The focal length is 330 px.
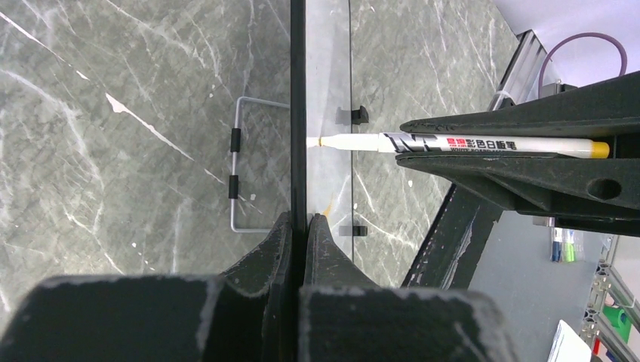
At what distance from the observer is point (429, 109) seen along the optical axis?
1.709 ft

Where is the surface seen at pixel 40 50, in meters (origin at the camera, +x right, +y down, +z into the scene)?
(-0.248, -0.119, 0.287)

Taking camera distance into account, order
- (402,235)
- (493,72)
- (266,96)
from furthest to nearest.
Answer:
(493,72) → (402,235) → (266,96)

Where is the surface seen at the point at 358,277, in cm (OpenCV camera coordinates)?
(1.0, 2.3, 7.9)

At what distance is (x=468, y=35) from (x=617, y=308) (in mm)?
761

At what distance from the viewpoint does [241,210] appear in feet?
1.204

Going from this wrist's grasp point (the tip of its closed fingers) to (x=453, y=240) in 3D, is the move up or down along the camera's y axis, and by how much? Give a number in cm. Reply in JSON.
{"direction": "down", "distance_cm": 7.7}

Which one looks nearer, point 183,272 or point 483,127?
point 483,127

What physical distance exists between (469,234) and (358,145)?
1.507 ft

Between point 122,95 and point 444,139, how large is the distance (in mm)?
307

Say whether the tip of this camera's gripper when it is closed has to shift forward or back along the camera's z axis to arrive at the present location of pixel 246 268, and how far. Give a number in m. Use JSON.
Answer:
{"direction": "back", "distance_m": 0.065}

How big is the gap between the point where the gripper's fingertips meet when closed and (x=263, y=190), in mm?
238

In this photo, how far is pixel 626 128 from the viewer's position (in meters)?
0.127

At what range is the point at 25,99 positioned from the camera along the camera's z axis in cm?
28.0

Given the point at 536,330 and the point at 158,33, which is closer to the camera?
the point at 158,33

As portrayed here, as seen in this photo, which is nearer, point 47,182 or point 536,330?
point 47,182

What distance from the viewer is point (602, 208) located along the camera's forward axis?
13.9cm

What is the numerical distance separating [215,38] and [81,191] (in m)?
0.209

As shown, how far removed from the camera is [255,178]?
0.377 meters

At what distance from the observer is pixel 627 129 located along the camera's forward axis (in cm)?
12.8

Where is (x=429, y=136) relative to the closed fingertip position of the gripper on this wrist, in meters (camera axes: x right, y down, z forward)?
(0.058, -0.039, 0.005)

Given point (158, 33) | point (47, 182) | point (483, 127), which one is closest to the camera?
point (483, 127)

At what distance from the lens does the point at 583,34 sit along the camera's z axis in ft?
2.100

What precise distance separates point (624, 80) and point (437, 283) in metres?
0.435

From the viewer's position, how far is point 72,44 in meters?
0.299

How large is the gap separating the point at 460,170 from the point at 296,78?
0.288ft

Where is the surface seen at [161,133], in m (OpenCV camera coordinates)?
(-0.161, -0.050, 0.331)
